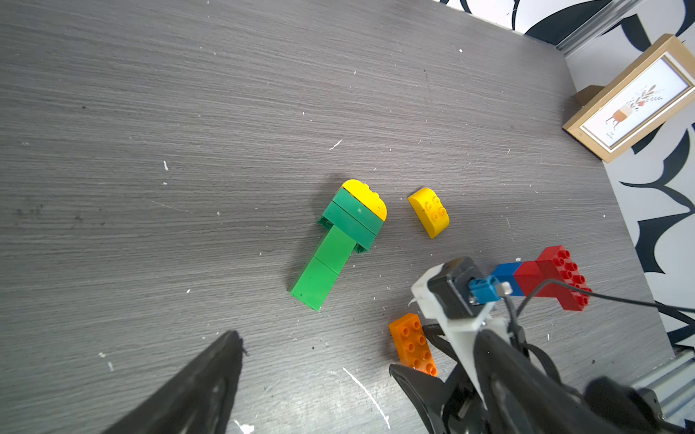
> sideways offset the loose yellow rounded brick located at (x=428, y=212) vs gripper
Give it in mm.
99mm to the right.
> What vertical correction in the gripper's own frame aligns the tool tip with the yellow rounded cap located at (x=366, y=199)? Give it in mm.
30mm down.
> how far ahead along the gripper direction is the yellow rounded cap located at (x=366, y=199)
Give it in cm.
19.4cm.
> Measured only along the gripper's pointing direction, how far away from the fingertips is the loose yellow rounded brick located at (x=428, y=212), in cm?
22.5cm.
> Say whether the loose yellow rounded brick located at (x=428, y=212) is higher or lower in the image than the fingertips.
Higher.
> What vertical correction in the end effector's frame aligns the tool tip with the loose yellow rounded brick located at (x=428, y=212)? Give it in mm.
62mm down.
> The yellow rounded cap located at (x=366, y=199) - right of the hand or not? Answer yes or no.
Yes.
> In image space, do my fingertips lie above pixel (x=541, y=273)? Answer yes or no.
No.
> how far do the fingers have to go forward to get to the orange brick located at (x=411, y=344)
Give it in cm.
11.2cm.
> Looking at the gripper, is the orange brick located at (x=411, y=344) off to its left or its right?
Right.
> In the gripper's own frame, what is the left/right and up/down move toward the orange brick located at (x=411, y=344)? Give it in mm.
63mm to the right / 155mm down.
